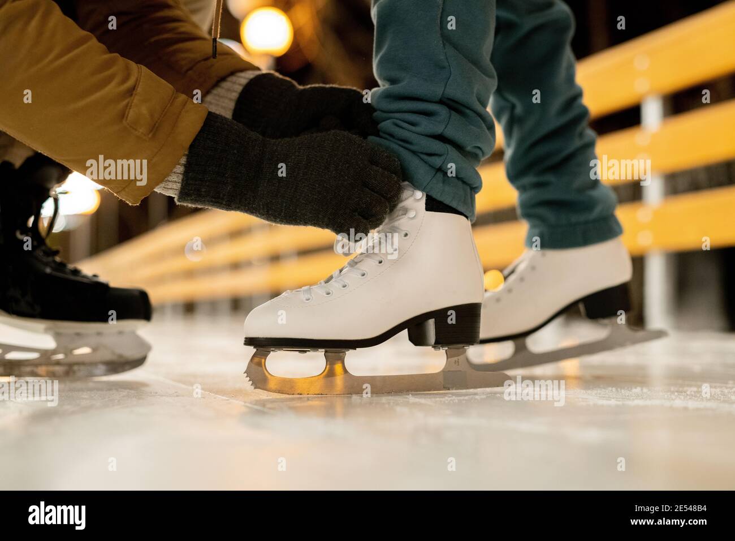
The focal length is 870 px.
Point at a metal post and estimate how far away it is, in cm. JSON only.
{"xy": [656, 259], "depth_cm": 210.5}
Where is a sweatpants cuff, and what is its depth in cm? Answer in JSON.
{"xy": [573, 234], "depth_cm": 117.8}
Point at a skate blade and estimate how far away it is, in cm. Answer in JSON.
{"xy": [372, 383], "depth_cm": 94.5}
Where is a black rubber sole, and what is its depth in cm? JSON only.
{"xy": [416, 327], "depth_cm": 95.4}
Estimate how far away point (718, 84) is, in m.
1.952
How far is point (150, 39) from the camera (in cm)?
118.1
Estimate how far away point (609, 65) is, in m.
2.242
